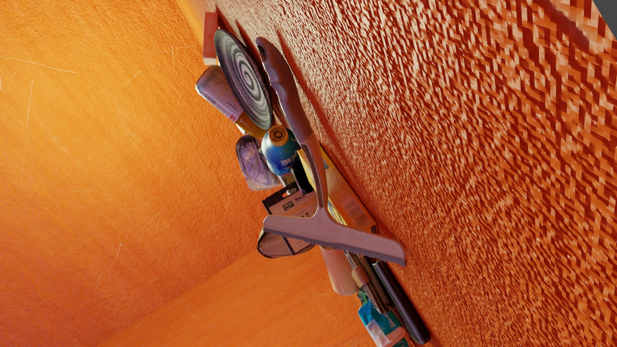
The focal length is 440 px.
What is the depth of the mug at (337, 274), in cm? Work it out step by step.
Edges: (332, 249), (348, 295)
True span ≈ 10.2 cm
Span in pixels = √((348 − 332)² + (295 − 249)²) = 49 px
Depth = focal length × true span ÷ span in pixels = 440 × 10.2 ÷ 49 = 91.6 cm
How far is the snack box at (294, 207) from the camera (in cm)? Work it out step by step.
Edges: (292, 182), (292, 255)
True span ≈ 14.6 cm
Span in pixels = 255 − 182 = 73 px
Depth = focal length × true span ÷ span in pixels = 440 × 14.6 ÷ 73 = 88.0 cm
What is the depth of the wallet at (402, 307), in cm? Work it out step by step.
Edges: (378, 261), (425, 343)
True span ≈ 13.6 cm
Span in pixels = √((425 − 378)² + (343 − 261)²) = 95 px
Depth = focal length × true span ÷ span in pixels = 440 × 13.6 ÷ 95 = 63.0 cm
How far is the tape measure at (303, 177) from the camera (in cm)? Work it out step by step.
Edges: (294, 163), (308, 193)
True span ≈ 5.8 cm
Span in pixels = √((308 − 294)² + (193 − 163)²) = 33 px
Depth = focal length × true span ÷ span in pixels = 440 × 5.8 ÷ 33 = 77.3 cm
